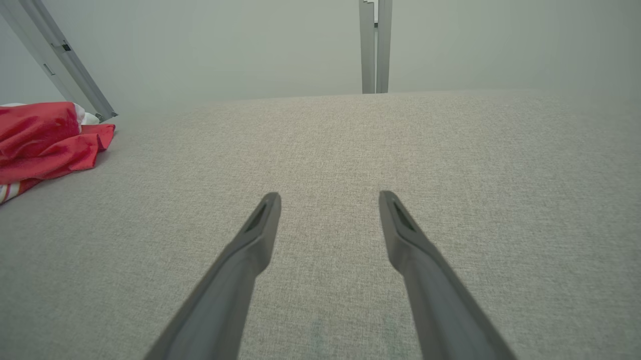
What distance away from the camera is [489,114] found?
12.67 inches

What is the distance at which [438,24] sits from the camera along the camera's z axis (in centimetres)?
59.0

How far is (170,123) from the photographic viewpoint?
0.434 m

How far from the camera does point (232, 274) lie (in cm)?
7.0

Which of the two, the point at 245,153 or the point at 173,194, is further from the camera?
the point at 245,153

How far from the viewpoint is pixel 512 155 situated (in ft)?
0.835

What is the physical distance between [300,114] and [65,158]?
348 millimetres

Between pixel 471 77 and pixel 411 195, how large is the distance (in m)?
0.603

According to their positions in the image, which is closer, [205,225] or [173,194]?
[205,225]

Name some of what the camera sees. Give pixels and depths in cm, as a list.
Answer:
- garment [47,142]: 35.0 cm

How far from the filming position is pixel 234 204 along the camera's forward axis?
0.253 metres

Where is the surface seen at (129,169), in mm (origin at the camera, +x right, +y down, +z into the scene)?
(-262, -14, 334)

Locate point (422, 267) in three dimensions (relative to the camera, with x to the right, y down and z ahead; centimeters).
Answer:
(3.0, 2.6, 7.2)

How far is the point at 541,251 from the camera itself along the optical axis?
17.8cm

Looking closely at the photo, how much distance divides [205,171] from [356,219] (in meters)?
0.197

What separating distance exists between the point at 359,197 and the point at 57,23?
1.157m

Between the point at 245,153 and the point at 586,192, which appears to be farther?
the point at 245,153

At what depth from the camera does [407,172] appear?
0.251m
